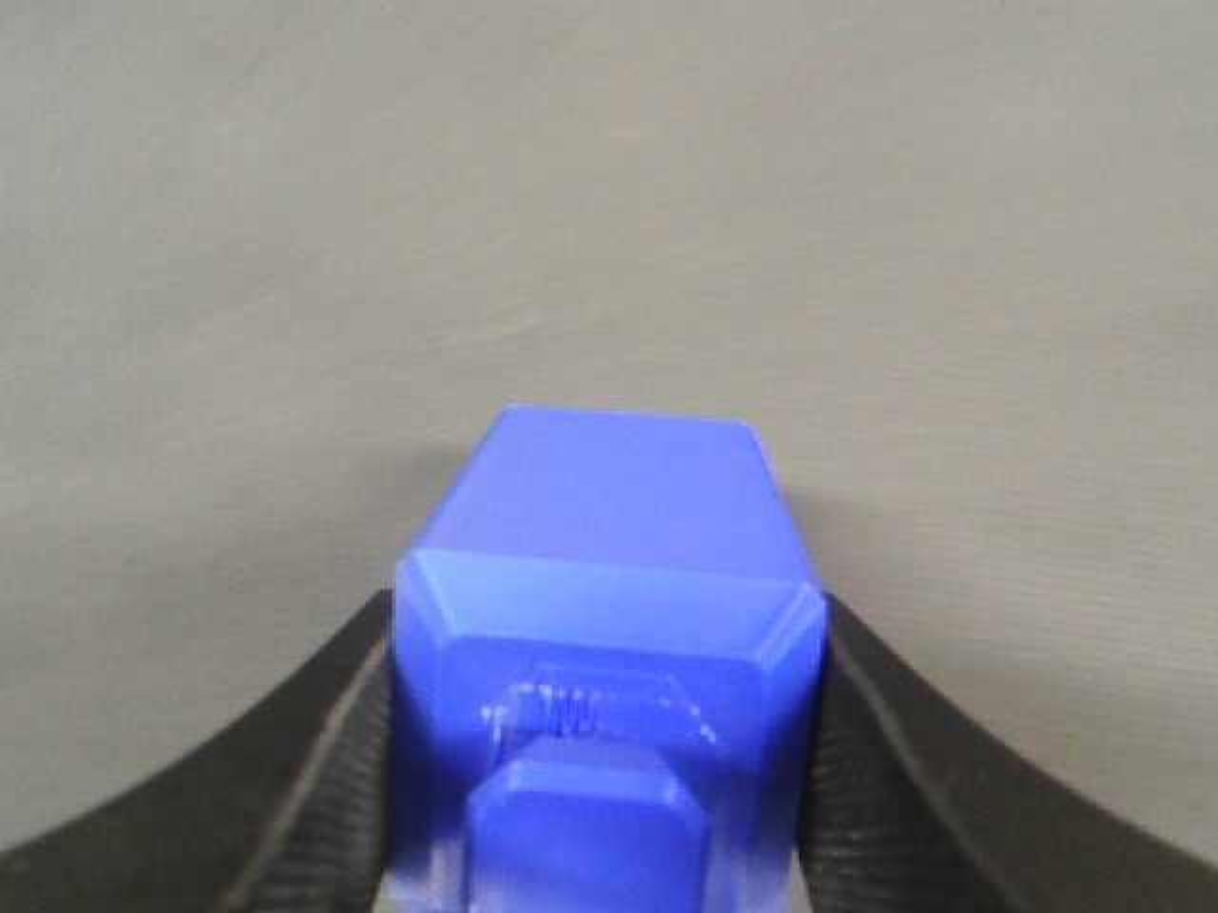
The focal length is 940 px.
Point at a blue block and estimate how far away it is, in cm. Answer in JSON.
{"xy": [611, 619], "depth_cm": 10.2}
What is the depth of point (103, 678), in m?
0.23
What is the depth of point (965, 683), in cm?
21.7
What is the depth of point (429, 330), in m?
0.24
